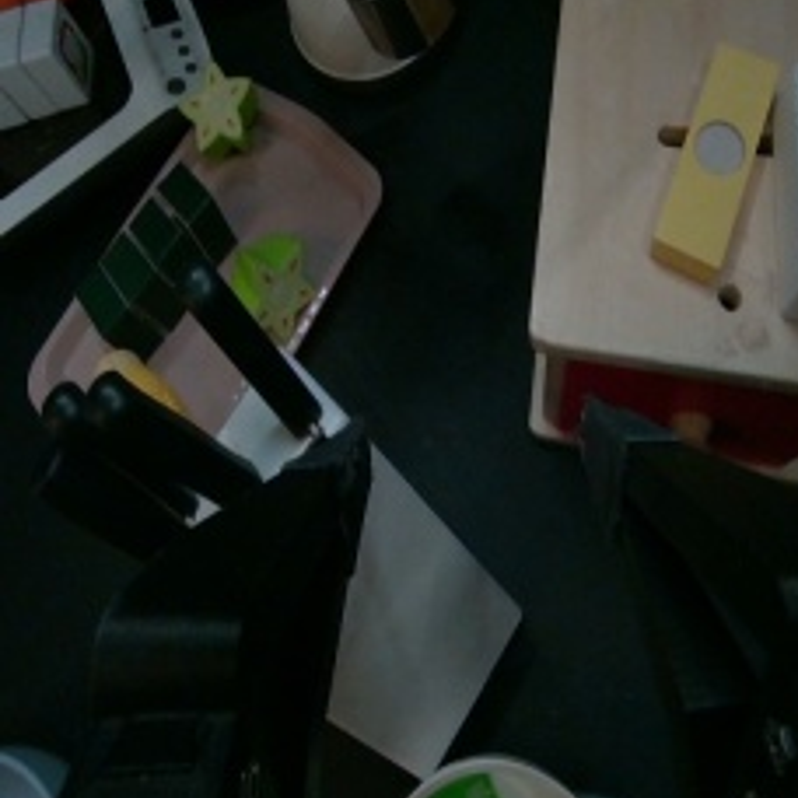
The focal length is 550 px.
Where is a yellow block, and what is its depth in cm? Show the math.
Location: (701, 208)
Opposite edges: (684, 153), (747, 174)
Size in pixels = √((747 - 684)² + (174 - 153)²) = 66 px
Real size ≈ 2.3 cm
Distance = focal length · real size / size in pixels = 550 · 2.3 / 66 = 19.2 cm
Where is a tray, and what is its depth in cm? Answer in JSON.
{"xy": [295, 176], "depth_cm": 37.0}
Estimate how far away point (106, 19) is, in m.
0.395
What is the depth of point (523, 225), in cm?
34.3
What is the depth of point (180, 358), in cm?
34.5
